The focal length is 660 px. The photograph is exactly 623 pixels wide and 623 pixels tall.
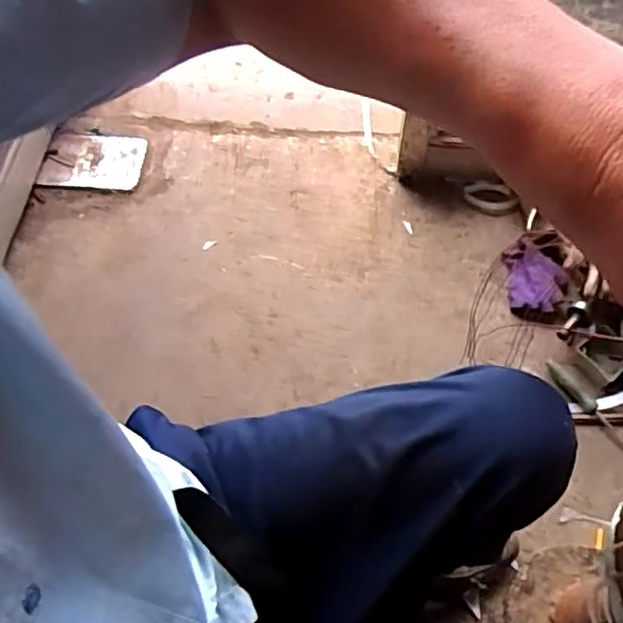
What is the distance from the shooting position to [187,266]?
3.811ft

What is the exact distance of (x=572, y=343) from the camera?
1.049 meters

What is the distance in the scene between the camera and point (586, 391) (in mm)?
1025

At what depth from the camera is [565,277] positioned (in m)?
1.097

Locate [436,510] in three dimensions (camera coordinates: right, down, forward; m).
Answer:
(0.095, 0.152, 0.507)

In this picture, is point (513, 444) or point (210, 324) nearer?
point (513, 444)

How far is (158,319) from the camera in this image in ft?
3.616

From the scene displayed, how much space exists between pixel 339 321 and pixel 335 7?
2.757 feet

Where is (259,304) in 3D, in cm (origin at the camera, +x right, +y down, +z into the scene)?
(-8.8, -1.1, 112.2)

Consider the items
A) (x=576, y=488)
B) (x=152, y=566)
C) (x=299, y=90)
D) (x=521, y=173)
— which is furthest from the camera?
(x=299, y=90)

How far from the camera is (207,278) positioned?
1.149 metres

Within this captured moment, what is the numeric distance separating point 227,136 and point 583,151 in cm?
117.4

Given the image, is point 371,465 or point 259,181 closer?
point 371,465

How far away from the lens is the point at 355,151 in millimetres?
1294

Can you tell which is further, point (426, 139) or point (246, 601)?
point (426, 139)

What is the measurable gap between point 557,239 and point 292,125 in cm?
56.9

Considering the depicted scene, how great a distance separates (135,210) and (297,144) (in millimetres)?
344

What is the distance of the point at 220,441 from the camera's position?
0.567 meters

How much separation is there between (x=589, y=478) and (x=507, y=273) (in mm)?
358

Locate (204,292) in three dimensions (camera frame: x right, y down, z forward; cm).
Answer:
(-18.2, -3.2, 113.3)

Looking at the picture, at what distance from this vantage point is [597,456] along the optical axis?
98.2cm

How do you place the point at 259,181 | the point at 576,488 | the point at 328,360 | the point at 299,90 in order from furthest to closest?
the point at 299,90, the point at 259,181, the point at 328,360, the point at 576,488

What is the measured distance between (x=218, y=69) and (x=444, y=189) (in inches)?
22.08
